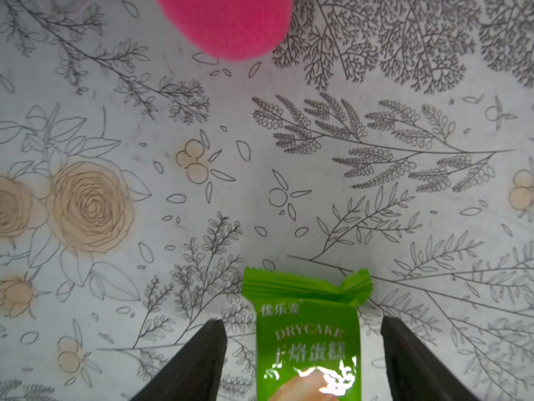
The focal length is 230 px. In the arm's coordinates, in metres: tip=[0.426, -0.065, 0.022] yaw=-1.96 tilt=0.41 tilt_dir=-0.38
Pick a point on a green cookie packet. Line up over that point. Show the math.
Green cookie packet: at (307, 318)
Where the gripper would land: (298, 328)
Offset right in the image ≈ 0.004 m
Offset up in the image ≈ 0.006 m
Image right, in the arm's axes = (cos(yaw), sin(yaw)) = (cos(-1.96), sin(-1.96)) = (-0.379, -0.925)
Image up, in the arm's axes = (-sin(yaw), cos(yaw)) = (0.925, -0.379)
Move = offset right * image right + offset up * image up = 0.004 * (-0.379, -0.925) + 0.006 * (0.925, -0.379) = (0.004, -0.006) m
Goal = tip + move = (0.426, -0.065) + (0.004, -0.006) = (0.430, -0.071) m
Length of the move = sqrt(0.004^2 + (-0.006)^2) = 0.007 m
Already lined up (within 0.02 m)? 0.007 < 0.02, so yes
